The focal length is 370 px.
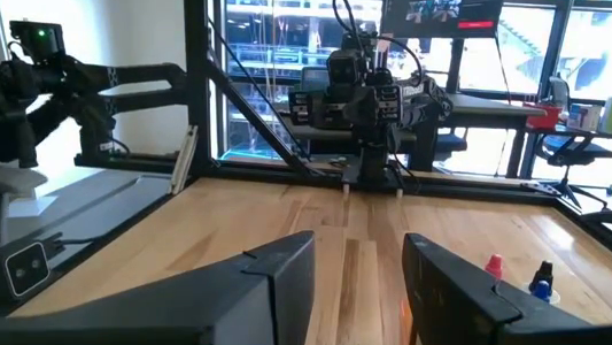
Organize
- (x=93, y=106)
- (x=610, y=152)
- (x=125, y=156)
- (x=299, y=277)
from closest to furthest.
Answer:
(x=299, y=277) < (x=93, y=106) < (x=125, y=156) < (x=610, y=152)

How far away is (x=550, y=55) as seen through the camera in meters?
2.839

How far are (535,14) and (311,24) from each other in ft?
5.751

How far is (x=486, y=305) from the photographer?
6.2 cm

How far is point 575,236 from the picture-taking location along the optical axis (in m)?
0.582

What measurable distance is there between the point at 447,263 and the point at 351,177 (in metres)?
0.687

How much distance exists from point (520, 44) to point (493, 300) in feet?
11.218

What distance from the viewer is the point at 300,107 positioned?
610mm

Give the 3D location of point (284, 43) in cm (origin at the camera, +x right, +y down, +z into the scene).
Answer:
(-17.6, -107.8, 316.2)

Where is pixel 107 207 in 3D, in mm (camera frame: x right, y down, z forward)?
(-324, 58, 626)

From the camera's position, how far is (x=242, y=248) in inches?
20.07

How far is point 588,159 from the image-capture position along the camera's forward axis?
8.415 feet

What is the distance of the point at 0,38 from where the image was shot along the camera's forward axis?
232.7 centimetres

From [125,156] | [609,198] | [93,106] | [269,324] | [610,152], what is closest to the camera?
[269,324]

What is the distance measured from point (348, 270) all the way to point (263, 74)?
298.4 centimetres

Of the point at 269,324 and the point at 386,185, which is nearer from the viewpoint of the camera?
the point at 269,324

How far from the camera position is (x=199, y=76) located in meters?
0.738

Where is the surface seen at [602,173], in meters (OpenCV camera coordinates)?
(2.463, 0.004, 2.923)

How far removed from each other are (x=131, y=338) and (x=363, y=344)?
1.136 feet

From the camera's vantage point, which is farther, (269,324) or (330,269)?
(330,269)

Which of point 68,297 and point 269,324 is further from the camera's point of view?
point 68,297

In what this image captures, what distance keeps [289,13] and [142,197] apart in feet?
9.072

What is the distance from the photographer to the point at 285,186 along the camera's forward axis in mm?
765
